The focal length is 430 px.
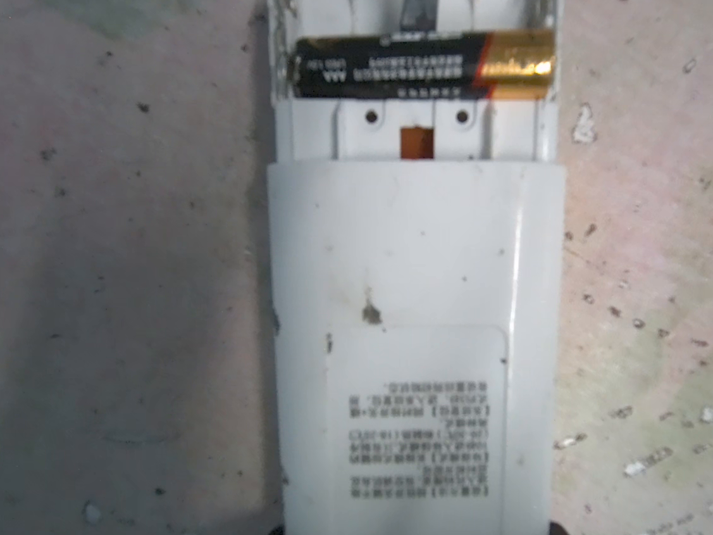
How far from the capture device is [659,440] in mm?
85

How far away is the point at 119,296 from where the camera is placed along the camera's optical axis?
102 millimetres

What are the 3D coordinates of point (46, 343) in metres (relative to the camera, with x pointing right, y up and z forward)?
(-0.069, -0.016, 0.106)

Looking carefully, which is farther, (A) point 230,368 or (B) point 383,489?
(A) point 230,368

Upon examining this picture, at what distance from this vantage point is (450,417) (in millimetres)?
74

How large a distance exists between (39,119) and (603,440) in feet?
0.454

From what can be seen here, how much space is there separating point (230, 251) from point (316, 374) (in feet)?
0.116

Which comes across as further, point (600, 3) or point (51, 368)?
point (51, 368)

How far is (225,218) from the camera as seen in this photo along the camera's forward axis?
0.318 feet

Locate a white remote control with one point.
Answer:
[414,264]

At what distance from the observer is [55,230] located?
4.06 inches

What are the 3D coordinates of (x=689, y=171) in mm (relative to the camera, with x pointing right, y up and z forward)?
(69, 19, 81)

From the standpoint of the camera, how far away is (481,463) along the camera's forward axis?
0.074 meters

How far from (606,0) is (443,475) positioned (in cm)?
9.2

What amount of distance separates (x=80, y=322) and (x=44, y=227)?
0.067 feet

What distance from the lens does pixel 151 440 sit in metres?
0.103

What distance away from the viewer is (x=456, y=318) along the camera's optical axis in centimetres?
7.3
